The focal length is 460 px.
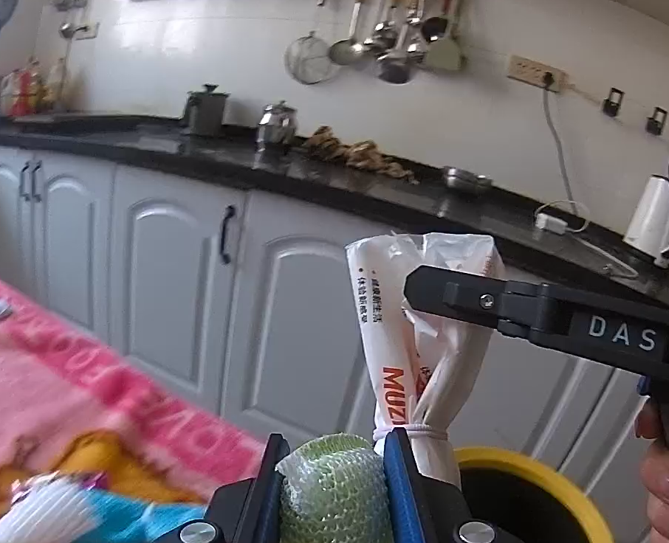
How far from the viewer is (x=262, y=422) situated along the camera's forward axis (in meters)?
1.059

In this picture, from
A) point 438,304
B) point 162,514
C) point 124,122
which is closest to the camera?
point 438,304

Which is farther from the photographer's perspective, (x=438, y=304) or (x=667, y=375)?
(x=438, y=304)

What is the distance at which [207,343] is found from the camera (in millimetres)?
1054

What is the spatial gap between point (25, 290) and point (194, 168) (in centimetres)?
89.6

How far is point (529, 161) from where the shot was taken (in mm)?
1206

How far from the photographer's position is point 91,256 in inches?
44.81

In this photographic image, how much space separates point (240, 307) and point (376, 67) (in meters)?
0.844

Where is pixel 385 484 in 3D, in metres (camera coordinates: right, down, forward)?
(0.012, 0.051, 0.100)

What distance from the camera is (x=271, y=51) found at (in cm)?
139.6

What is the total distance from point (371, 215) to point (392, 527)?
74.7 centimetres

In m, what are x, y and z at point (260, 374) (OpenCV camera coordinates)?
(-0.172, 0.235, 1.021)

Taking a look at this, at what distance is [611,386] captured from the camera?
733 mm

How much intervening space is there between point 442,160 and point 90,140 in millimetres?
978

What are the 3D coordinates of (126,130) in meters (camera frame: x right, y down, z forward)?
(-0.658, -0.473, 1.312)

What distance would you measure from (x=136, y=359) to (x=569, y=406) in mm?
1092

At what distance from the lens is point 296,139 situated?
1376 mm

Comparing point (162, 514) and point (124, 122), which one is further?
point (124, 122)

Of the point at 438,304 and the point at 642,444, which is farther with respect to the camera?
the point at 642,444

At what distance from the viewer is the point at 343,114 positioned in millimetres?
1372

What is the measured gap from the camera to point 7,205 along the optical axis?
124.4 centimetres

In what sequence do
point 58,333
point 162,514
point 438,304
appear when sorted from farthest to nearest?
1. point 58,333
2. point 162,514
3. point 438,304

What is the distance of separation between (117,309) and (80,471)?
0.915m
